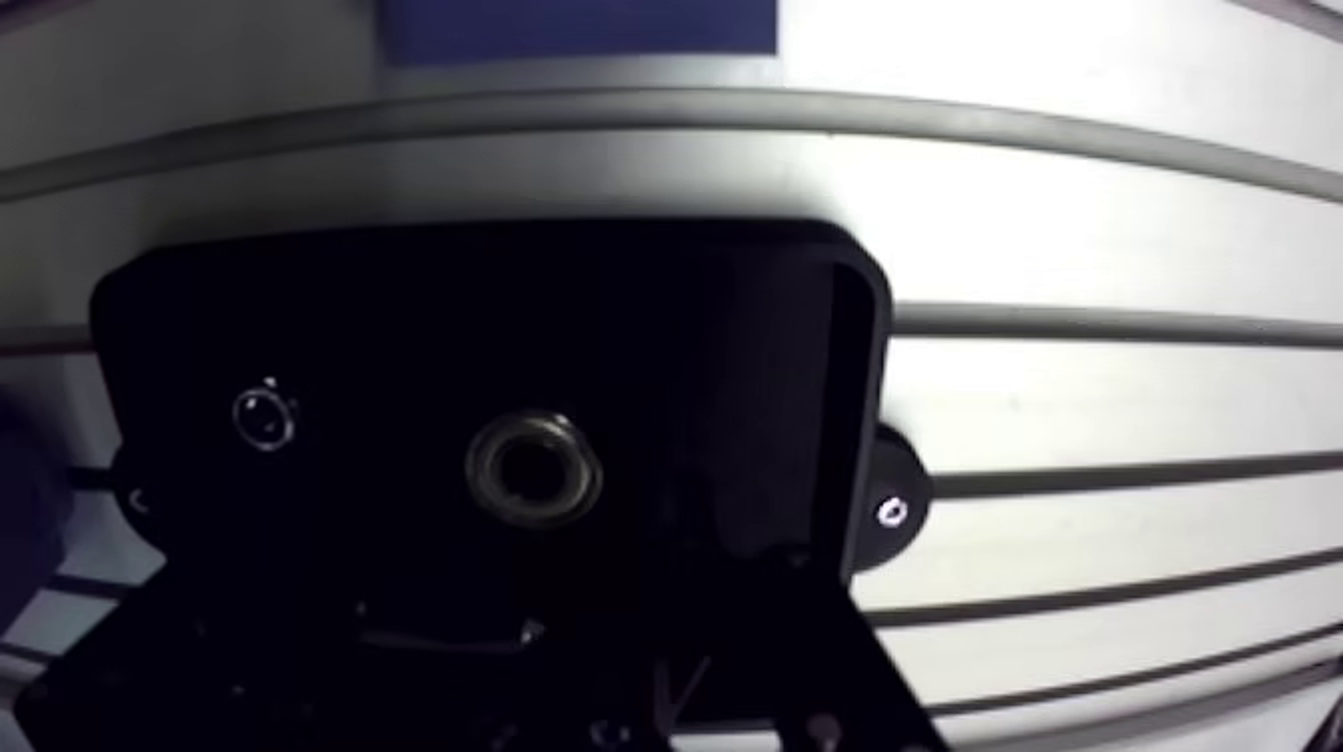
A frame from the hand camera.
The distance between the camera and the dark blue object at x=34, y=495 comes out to 7.6 inches.
